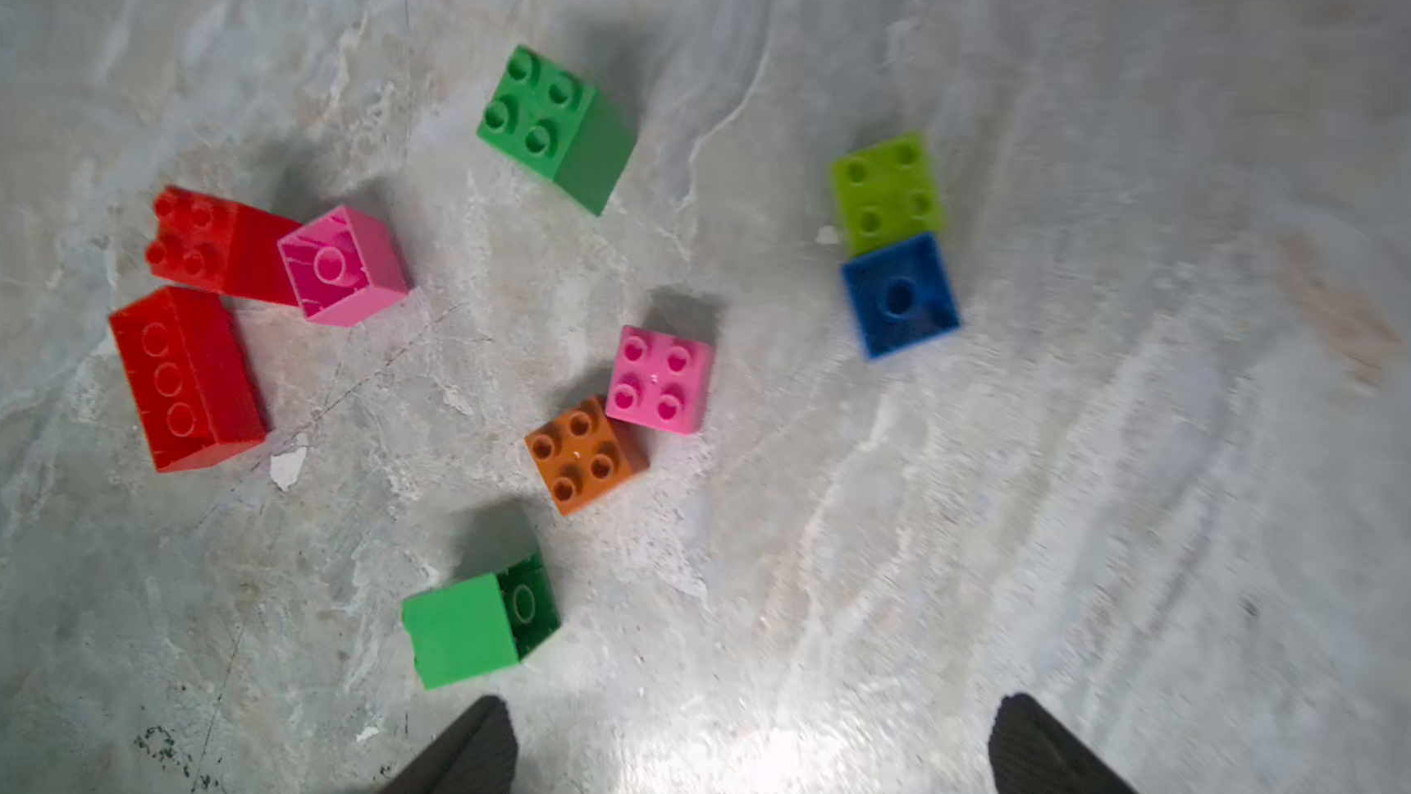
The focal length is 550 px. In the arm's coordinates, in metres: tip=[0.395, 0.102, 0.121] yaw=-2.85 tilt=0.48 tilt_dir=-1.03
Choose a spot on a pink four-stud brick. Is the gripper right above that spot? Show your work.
Pink four-stud brick: pixel (661, 378)
Spot straight below the gripper: (782, 554)
Gap right in the image ≈ -0.043 m
Gap up in the image ≈ 0.063 m
Image right, in the arm's axes = (cos(yaw), sin(yaw)) = (cos(-2.85), sin(-2.85)) = (-0.958, -0.287)
Image up, in the arm's axes = (-sin(yaw), cos(yaw)) = (0.287, -0.958)
Move = gap right × image right + gap up × image up = -0.043 × (-0.958, -0.287) + 0.063 × (0.287, -0.958) = (0.059, -0.048) m
Goal = tip + move = (0.395, 0.102) + (0.059, -0.048) = (0.454, 0.054) m
Length of the move = √(0.059² + (-0.048)²) = 0.076 m
Lined up (within 0.02 m)? 0.076 ≥ 0.02, so no
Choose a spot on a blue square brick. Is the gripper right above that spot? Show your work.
Blue square brick: pixel (901, 297)
Spot straight below the gripper: (782, 554)
Gap right in the image ≈ 0.041 m
Gap up in the image ≈ 0.088 m
Image right, in the arm's axes = (cos(yaw), sin(yaw)) = (cos(-2.85), sin(-2.85)) = (-0.958, -0.287)
Image up, in the arm's axes = (-sin(yaw), cos(yaw)) = (0.287, -0.958)
Move = gap right × image right + gap up × image up = 0.041 × (-0.958, -0.287) + 0.088 × (0.287, -0.958) = (-0.014, -0.096) m
Goal = tip + move = (0.395, 0.102) + (-0.014, -0.096) = (0.381, 0.006) m
Length of the move = √((-0.014)² + (-0.096)²) = 0.097 m
Lined up (within 0.02 m)? 0.097 ≥ 0.02, so no
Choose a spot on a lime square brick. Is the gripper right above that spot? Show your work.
Lime square brick: pixel (888, 188)
Spot straight below the gripper: (782, 554)
Gap right in the image ≈ 0.037 m
Gap up in the image ≈ 0.123 m
Image right, in the arm's axes = (cos(yaw), sin(yaw)) = (cos(-2.85), sin(-2.85)) = (-0.958, -0.287)
Image up, in the arm's axes = (-sin(yaw), cos(yaw)) = (0.287, -0.958)
Move = gap right × image right + gap up × image up = 0.037 × (-0.958, -0.287) + 0.123 × (0.287, -0.958) = (0.000, -0.128) m
Goal = tip + move = (0.395, 0.102) + (0.000, -0.128) = (0.395, -0.026) m
Length of the move = √(0.000² + (-0.128)²) = 0.128 m
Lined up (within 0.02 m)? 0.128 ≥ 0.02, so no
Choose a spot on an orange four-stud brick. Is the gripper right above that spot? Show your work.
Orange four-stud brick: pixel (580, 453)
Spot straight below the gripper: (782, 554)
Gap right in the image ≈ -0.074 m
Gap up in the image ≈ 0.037 m
Image right, in the arm's axes = (cos(yaw), sin(yaw)) = (cos(-2.85), sin(-2.85)) = (-0.958, -0.287)
Image up, in the arm's axes = (-sin(yaw), cos(yaw)) = (0.287, -0.958)
Move = gap right × image right + gap up × image up = -0.074 × (-0.958, -0.287) + 0.037 × (0.287, -0.958) = (0.082, -0.014) m
Goal = tip + move = (0.395, 0.102) + (0.082, -0.014) = (0.477, 0.088) m
Length of the move = √(0.082² + (-0.014)²) = 0.083 m
Lined up (within 0.02 m)? 0.083 ≥ 0.02, so no
